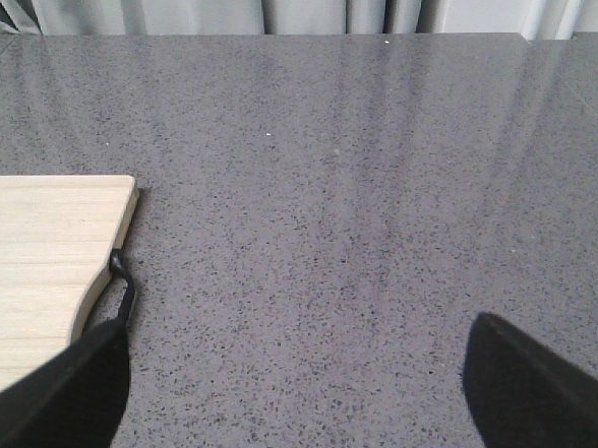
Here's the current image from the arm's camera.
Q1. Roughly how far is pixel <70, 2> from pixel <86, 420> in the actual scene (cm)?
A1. 69

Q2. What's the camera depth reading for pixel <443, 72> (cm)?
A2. 60

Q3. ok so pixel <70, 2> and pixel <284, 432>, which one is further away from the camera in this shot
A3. pixel <70, 2>

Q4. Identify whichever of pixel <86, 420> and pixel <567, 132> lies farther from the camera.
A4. pixel <567, 132>

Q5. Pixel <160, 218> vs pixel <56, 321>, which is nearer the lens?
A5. pixel <56, 321>

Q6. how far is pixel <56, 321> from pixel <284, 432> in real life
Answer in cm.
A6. 15

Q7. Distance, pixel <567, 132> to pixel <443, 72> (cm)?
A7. 16

